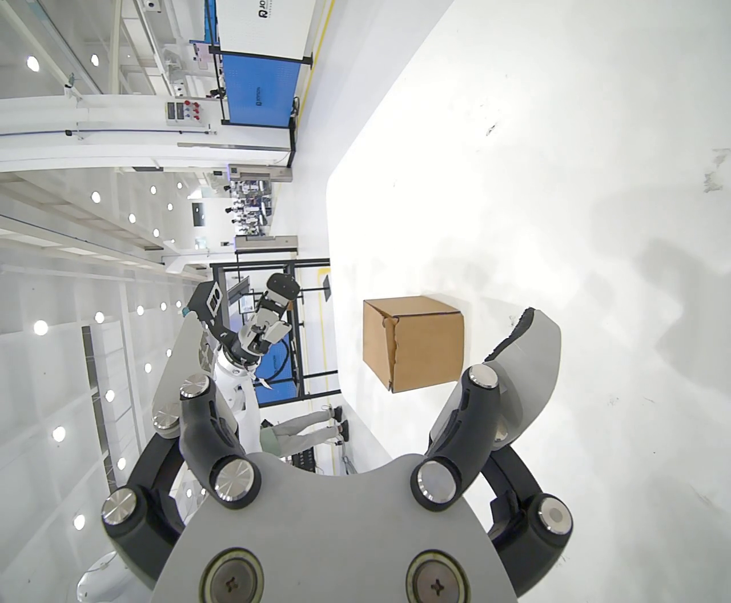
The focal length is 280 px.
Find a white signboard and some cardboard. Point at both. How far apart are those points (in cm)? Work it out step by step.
White signboard: pixel (270, 28), depth: about 223.0 cm
Cardboard: pixel (412, 338), depth: about 28.7 cm
Gap across the image: about 238.5 cm
Depth gap = 223.0 - 28.7 = 194.3 cm
Total distance = sqrt(gap across the image^2 + depth gap^2) = sqrt(238.5^2 + 194.3^2) = 307.6 cm
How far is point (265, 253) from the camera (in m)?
3.847
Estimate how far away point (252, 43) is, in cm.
230.8
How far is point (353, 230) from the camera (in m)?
0.611
